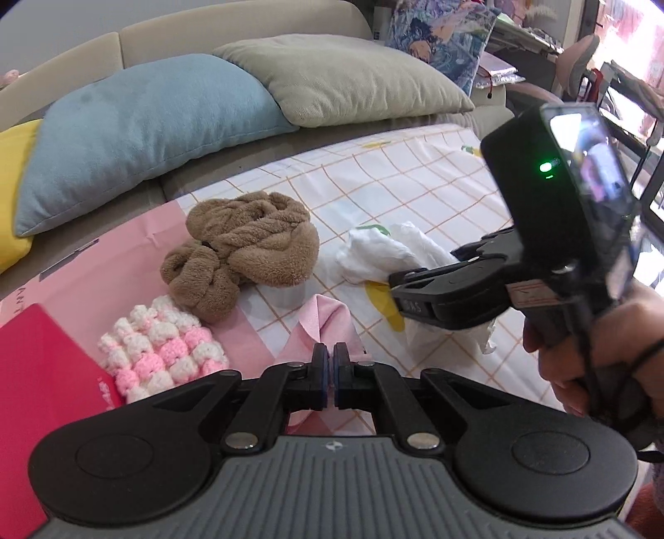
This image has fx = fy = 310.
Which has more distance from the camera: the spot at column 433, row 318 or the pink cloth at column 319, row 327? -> the pink cloth at column 319, row 327
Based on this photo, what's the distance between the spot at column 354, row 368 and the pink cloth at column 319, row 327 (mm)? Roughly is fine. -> about 70 millimetres
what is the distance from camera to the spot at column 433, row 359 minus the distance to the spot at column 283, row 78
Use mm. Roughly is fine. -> about -178 millimetres
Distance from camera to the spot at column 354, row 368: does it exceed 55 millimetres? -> yes
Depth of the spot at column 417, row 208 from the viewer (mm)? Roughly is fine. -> about 338 millimetres
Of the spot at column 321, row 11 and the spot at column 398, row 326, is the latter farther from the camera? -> no
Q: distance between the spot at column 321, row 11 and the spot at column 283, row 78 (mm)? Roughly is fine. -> about 869 millimetres
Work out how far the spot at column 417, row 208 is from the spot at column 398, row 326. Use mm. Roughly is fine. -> about 161 millimetres
